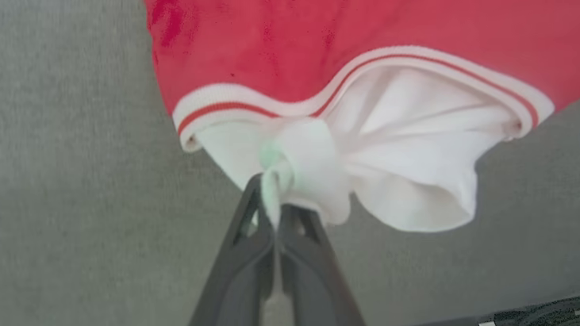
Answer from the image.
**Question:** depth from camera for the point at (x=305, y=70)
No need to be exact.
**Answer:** 181 mm

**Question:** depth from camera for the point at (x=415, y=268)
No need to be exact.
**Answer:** 222 mm

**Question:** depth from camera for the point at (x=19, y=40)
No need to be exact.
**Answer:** 182 mm

